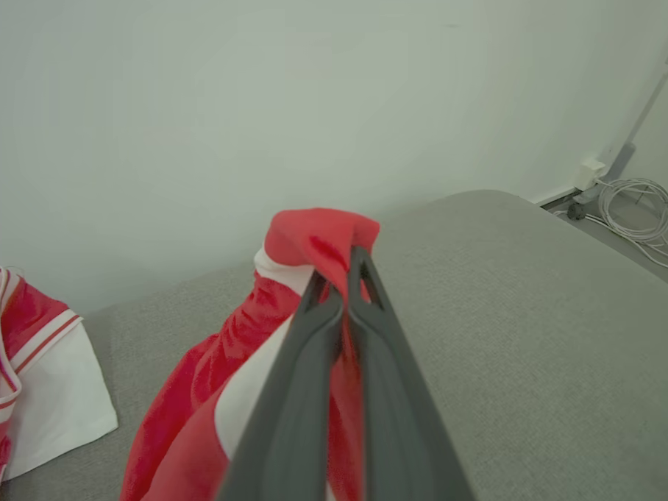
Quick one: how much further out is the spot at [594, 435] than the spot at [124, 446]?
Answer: 4.3 cm
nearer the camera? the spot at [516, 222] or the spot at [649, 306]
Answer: the spot at [649, 306]
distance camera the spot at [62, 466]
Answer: 23.4 cm
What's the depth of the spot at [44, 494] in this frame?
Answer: 22.2 cm
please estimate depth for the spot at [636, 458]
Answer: 28.6 cm
